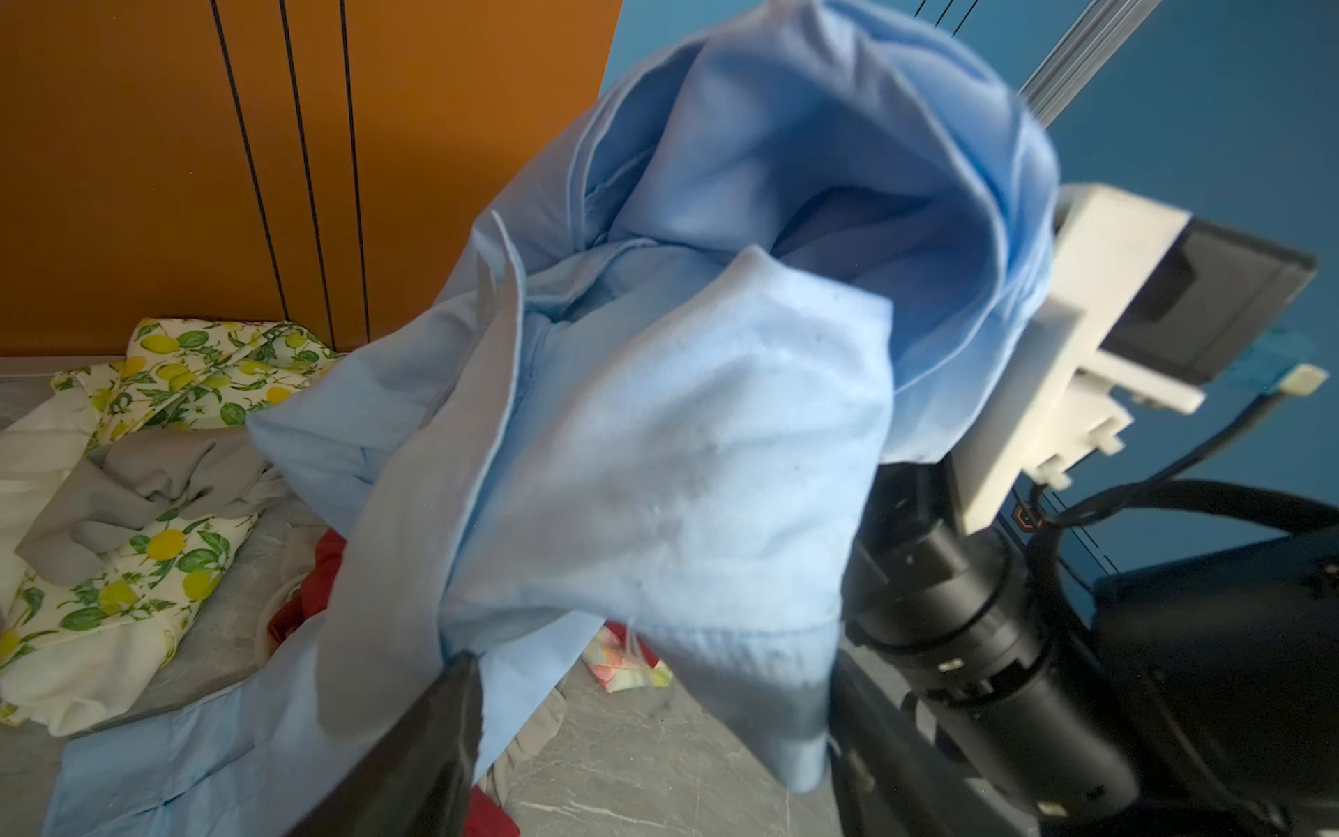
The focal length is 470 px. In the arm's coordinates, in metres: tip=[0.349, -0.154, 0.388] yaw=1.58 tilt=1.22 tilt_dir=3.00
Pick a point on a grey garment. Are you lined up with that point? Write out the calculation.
Grey garment: pixel (202, 472)
Where the gripper would land if it went straight down: (650, 681)
Gap right in the picture ≈ -0.240 m
Gap up in the picture ≈ 0.179 m
Picture right, in the arm's axes = (cos(yaw), sin(yaw)) = (cos(1.58), sin(1.58)) = (-0.009, 1.000)
Picture up, in the arm's axes = (-sin(yaw), cos(yaw)) = (-1.000, -0.009)
Move = gap right × picture right + gap up × picture up = -0.240 × (-0.009, 1.000) + 0.179 × (-1.000, -0.009) = (-0.177, -0.242) m
Target = tip + move = (0.349, -0.154) + (-0.177, -0.242) = (0.172, -0.396) m
Distance to move = √((-0.177)² + (-0.242)²) = 0.300 m
Lined up (within 0.02 m)? 0.300 ≥ 0.02, so no
